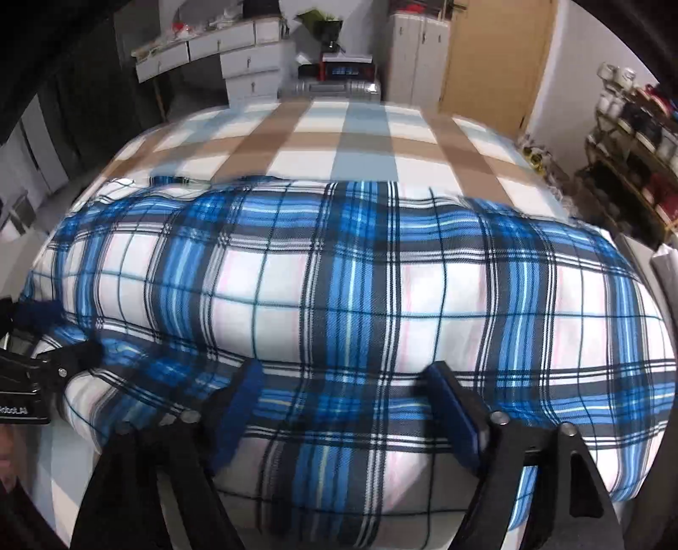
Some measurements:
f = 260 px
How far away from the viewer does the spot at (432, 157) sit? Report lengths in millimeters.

Approximately 245 mm.

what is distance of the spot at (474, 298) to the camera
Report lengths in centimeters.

The spot at (474, 298) sits about 10.9 cm away.

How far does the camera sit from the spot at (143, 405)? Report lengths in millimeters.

Depth: 89 mm.

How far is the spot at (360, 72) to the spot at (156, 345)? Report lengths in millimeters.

Just about 1227 mm.

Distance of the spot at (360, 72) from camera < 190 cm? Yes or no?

yes

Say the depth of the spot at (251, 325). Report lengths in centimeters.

Estimated at 11.1 cm.

